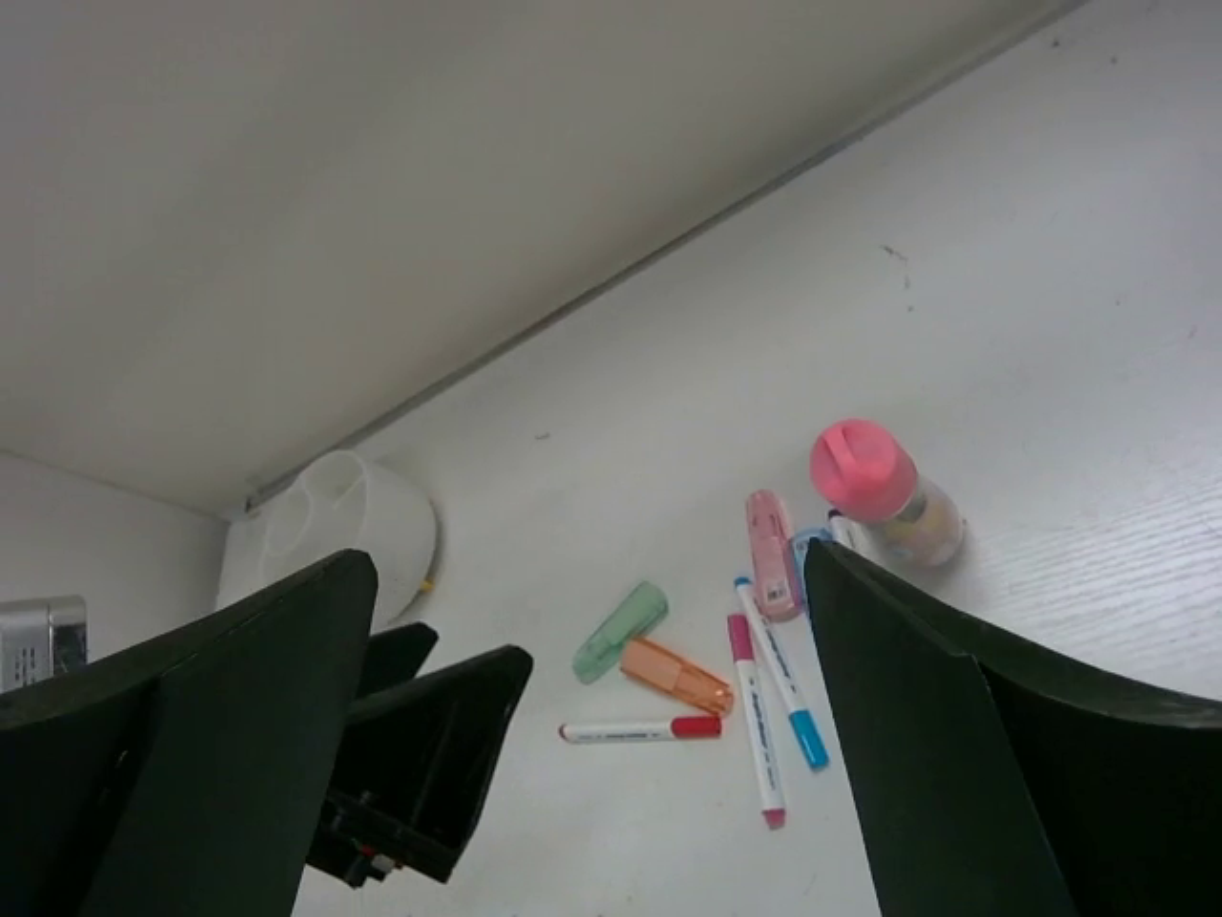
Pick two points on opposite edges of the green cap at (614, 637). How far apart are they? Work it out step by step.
True size ≈ 8.9 cm
Edges: (575, 677), (662, 590)
Size in the image = √((662 − 575)² + (677 − 590)²) = 123 px
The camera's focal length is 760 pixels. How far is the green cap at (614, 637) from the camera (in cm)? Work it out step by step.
Depth = focal length × true size / size in the image = 760 × 8.9 / 123 = 55.0 cm
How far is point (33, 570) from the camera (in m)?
0.80
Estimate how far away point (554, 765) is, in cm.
51.9
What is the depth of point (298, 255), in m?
0.66
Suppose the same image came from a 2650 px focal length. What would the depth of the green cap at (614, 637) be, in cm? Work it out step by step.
Depth = focal length × true size / size in the image = 2650 × 8.9 / 123 = 191.7 cm
